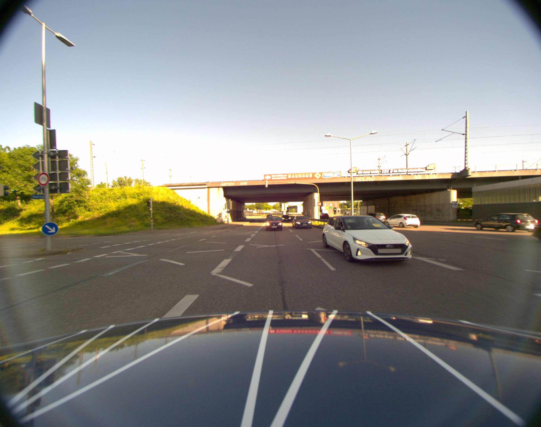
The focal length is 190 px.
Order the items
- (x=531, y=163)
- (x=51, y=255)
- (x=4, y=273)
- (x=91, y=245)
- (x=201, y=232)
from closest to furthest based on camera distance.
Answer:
(x=4, y=273) < (x=51, y=255) < (x=91, y=245) < (x=201, y=232) < (x=531, y=163)

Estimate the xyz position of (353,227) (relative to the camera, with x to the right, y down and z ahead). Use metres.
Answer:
(3.46, 0.53, 8.06)

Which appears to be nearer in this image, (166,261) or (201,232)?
(166,261)

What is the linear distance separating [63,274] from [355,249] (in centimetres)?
903

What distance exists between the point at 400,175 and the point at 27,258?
118 feet

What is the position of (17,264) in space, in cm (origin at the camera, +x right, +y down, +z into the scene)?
(-946, 183, 707)

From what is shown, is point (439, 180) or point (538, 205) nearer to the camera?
point (538, 205)

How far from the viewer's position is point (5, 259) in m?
7.96

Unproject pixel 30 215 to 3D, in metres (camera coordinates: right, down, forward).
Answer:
(-34.76, -0.09, 27.36)

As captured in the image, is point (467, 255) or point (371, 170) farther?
point (371, 170)

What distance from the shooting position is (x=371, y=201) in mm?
50017

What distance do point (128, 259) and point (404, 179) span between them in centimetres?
3309

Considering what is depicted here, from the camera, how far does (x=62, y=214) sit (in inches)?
1011

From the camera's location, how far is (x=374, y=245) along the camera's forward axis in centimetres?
592

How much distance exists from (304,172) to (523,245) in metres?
23.4

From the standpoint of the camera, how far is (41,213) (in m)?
27.5

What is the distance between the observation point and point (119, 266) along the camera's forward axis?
255 inches

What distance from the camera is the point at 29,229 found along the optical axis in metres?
23.4

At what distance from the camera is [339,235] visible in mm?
6713

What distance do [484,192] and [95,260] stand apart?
38193 millimetres

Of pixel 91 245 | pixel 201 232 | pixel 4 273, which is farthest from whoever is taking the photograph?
pixel 201 232

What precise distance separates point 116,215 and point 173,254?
23.4 meters

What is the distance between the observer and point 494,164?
26230mm
